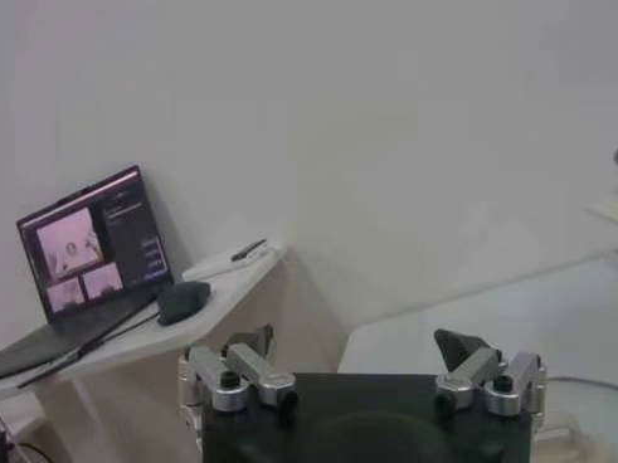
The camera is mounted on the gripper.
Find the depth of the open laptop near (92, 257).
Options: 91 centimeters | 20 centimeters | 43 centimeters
91 centimeters
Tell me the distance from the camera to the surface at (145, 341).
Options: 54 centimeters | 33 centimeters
54 centimeters
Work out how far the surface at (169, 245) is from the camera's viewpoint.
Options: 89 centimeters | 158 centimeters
89 centimeters
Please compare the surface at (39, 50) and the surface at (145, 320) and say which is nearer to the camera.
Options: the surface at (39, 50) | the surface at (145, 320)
the surface at (145, 320)
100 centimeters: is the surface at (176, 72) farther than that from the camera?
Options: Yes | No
No
